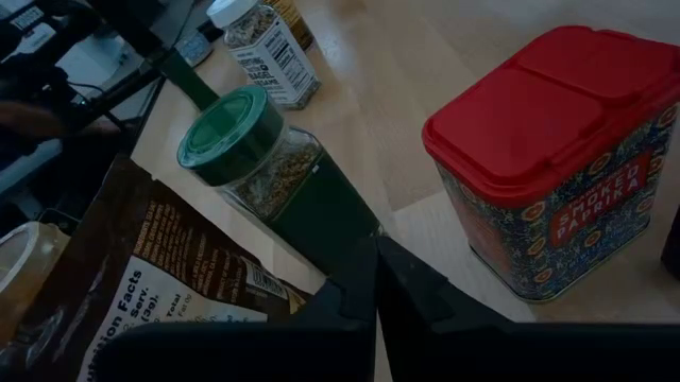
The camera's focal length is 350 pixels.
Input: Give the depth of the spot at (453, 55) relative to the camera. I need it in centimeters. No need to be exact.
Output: 27 centimeters.
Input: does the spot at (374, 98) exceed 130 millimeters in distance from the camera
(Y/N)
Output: Y.
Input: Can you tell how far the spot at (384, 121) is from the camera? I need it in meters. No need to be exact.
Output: 0.26 meters.
